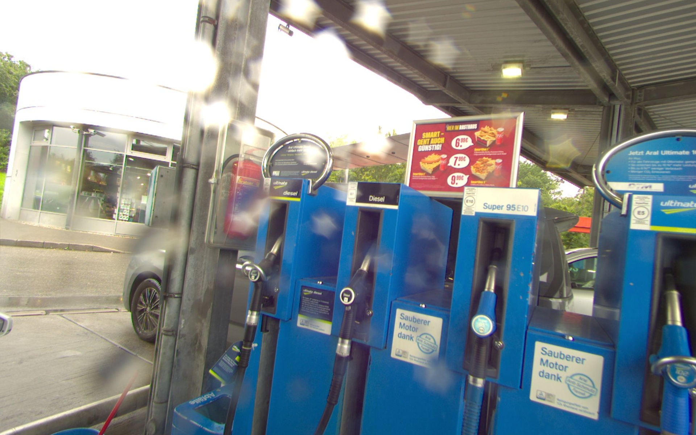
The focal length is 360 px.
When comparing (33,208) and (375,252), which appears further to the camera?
(33,208)

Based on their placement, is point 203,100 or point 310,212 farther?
point 203,100

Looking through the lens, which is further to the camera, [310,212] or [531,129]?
[310,212]

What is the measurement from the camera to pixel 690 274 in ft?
17.8

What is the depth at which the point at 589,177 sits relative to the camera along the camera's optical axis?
48.9 feet

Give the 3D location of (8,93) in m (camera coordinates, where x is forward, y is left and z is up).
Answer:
(36.05, 34.41, 12.97)

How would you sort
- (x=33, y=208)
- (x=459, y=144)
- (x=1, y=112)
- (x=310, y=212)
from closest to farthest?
(x=459, y=144) → (x=310, y=212) → (x=33, y=208) → (x=1, y=112)

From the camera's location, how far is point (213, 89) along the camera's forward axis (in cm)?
201

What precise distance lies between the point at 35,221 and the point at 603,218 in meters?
17.4

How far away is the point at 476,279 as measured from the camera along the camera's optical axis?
2.30 meters

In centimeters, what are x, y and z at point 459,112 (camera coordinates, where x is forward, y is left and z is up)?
(121, -37, 37)

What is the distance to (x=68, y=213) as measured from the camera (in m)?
12.7

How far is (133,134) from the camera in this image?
1313 centimetres

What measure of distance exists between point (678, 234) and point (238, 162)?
1599 cm

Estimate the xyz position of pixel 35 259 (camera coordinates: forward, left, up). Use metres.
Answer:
(7.62, 6.69, -0.66)

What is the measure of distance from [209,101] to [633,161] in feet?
27.2

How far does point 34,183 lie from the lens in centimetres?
1419

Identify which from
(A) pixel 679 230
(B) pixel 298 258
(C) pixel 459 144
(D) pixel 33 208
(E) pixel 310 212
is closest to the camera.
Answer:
(C) pixel 459 144

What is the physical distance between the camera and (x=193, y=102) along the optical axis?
2087 millimetres

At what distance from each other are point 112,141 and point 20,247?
7.83 meters

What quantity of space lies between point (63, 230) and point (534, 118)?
1584 cm

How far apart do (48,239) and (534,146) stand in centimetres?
1194

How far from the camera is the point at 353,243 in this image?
1.74 m
